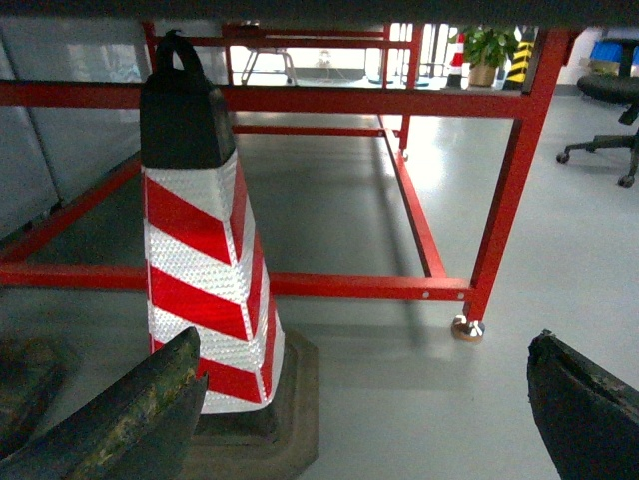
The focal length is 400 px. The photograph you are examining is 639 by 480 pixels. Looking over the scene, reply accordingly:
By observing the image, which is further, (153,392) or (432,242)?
(432,242)

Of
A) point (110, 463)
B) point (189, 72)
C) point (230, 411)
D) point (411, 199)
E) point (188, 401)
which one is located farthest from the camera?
point (411, 199)

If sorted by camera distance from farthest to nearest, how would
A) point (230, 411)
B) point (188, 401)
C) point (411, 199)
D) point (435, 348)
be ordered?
point (411, 199), point (435, 348), point (230, 411), point (188, 401)

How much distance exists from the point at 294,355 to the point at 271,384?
0.179m

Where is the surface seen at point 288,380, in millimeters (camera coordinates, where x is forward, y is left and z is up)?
(814, 77, -270)

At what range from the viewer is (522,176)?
0.759 metres

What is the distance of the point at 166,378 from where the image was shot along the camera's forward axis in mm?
80

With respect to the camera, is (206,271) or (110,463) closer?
(110,463)

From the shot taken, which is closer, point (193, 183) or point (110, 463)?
point (110, 463)

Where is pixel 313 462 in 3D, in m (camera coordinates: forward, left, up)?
(0.721, 0.023, -0.388)

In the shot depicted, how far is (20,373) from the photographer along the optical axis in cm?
79.5

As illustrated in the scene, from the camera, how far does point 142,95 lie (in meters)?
0.484

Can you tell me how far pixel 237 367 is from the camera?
647mm

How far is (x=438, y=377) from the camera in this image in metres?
0.888

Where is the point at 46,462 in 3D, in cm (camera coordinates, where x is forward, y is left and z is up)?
(6.0, 4.2, -3.2)

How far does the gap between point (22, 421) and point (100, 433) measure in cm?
88.1

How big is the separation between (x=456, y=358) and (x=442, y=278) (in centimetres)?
18.9

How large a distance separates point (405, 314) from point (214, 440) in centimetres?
57.7

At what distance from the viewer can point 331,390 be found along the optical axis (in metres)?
0.856

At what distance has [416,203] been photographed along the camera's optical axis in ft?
4.404

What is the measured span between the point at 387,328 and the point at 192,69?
755mm

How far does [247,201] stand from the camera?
643 millimetres

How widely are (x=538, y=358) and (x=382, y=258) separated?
1.213m
